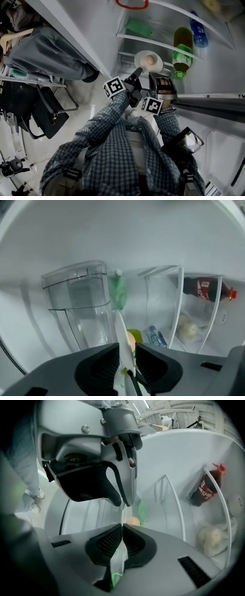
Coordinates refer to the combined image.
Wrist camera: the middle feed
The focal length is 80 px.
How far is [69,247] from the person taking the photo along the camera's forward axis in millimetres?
57

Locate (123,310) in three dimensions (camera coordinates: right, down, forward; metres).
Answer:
(0.005, 0.070, 0.437)

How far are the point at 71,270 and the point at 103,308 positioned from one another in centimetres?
8.2

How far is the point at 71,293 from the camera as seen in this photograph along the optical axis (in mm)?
117

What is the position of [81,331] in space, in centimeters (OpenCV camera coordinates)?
(-8.2, 6.5, 13.4)

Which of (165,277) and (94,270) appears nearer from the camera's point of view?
(94,270)

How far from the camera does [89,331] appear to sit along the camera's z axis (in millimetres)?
136

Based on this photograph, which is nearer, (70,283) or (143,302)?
(70,283)

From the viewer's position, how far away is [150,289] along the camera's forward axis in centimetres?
42.3

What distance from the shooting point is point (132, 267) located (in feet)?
0.617

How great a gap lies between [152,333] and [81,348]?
387 millimetres

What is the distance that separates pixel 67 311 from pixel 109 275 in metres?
0.190

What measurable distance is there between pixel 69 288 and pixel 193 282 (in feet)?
1.517

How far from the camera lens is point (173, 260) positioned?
0.109 metres

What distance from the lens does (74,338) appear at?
0.137 m

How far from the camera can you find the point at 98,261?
11.6cm

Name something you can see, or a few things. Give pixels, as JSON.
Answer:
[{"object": "egg", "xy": [131, 341]}, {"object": "cola bottle", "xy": [206, 289]}, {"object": "clear bin", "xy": [78, 303]}, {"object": "plate", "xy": [120, 328]}]

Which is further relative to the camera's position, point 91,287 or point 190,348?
point 190,348
